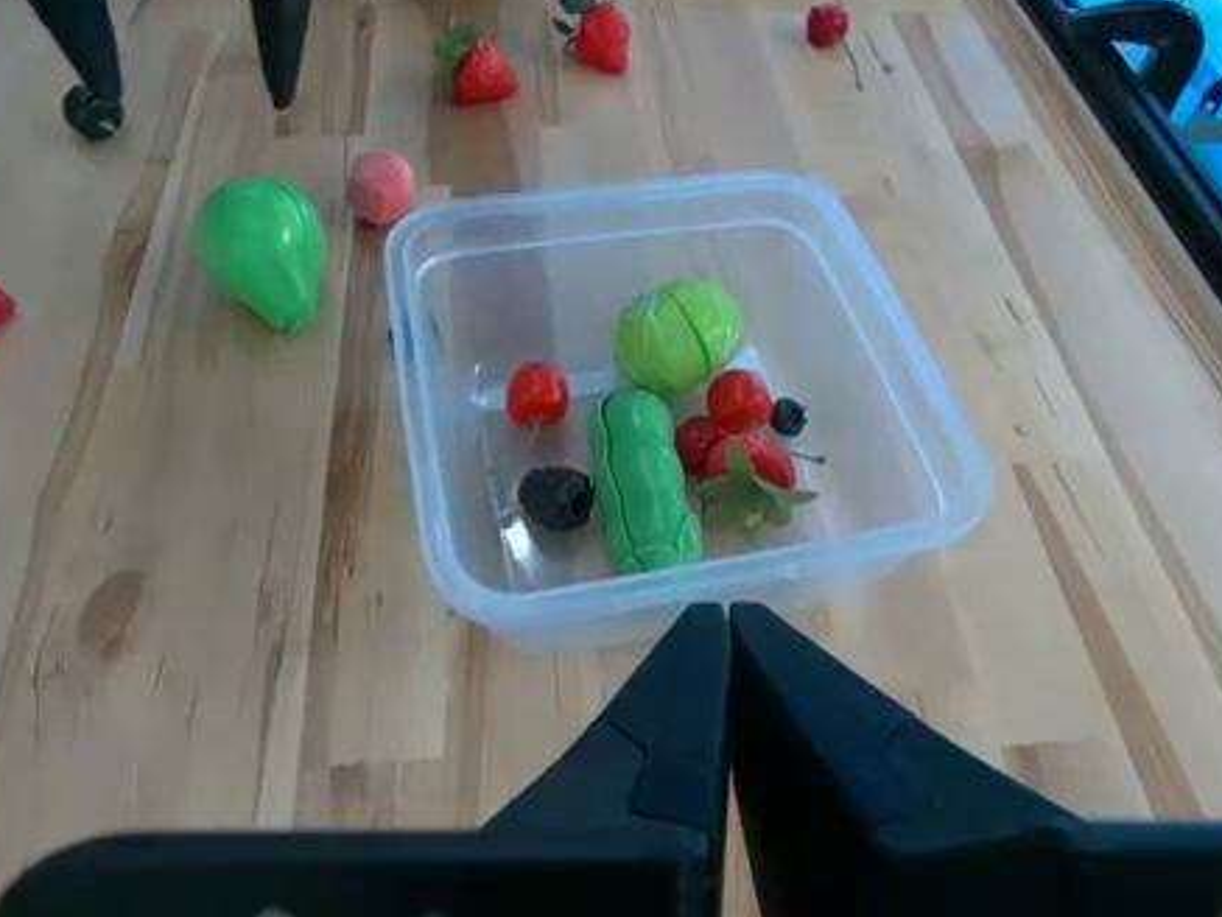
Operator: How far should the jaws open to grab the pale green ball?
Robot: About 5.2 centimetres.
Operator: The tupperware at (926,401) to the pale green ball at (680,336), how far?
Robot: approx 9.5 centimetres
Operator: From the camera, how far is the tupperware?
Robot: I'd say 29.6 centimetres.
